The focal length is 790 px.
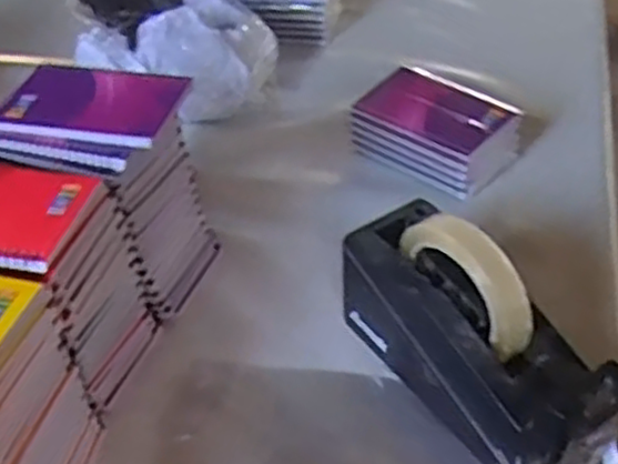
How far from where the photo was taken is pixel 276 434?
20.71 inches

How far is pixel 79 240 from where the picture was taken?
490mm

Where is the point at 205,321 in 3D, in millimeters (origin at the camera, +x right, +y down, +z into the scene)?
(-81, 70, 616)

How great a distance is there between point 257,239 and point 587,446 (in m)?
0.324

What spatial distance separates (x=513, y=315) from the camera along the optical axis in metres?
0.480

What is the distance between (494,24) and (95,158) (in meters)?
0.582

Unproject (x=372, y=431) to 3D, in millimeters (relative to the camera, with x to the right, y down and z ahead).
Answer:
(44, 138, 548)

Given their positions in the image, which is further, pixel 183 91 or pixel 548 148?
pixel 548 148

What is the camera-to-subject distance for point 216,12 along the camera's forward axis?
0.787 metres

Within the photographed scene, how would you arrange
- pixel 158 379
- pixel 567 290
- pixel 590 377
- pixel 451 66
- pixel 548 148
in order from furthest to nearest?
pixel 451 66 > pixel 548 148 > pixel 567 290 > pixel 158 379 > pixel 590 377

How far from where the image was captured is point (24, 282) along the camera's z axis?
441 millimetres

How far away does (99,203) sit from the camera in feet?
1.666

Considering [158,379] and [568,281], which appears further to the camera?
[568,281]

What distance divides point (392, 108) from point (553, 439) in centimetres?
36.1

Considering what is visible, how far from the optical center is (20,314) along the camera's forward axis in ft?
1.411

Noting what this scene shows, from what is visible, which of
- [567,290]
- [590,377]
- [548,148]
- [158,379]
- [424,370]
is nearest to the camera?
[590,377]

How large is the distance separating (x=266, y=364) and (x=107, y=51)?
364 millimetres

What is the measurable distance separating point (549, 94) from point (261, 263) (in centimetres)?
35.5

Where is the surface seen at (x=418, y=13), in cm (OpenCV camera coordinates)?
(13.1, -26.1, 94.8)

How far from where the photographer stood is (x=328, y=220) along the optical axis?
27.46 inches

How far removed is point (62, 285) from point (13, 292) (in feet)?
0.123

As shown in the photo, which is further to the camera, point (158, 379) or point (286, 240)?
point (286, 240)

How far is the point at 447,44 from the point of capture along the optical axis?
91.3 cm
